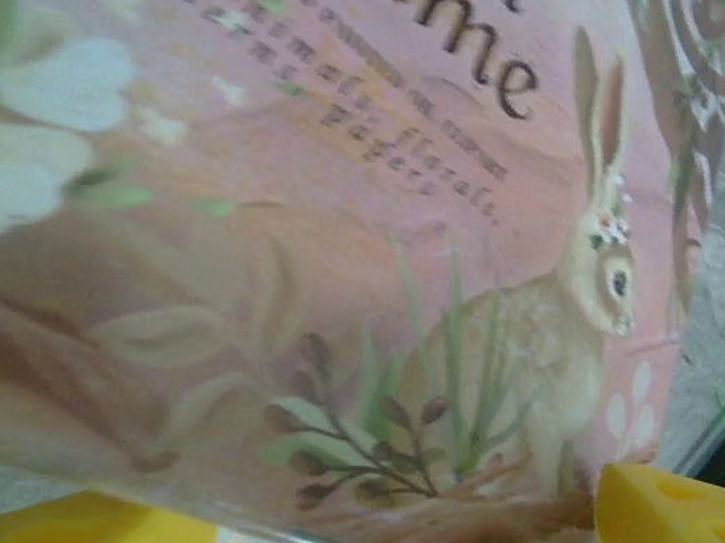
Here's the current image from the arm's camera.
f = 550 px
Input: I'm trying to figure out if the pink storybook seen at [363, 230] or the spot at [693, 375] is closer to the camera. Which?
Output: the pink storybook seen at [363, 230]
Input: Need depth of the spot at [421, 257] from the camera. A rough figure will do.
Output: 8 cm
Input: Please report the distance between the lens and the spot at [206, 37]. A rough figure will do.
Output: 6 cm
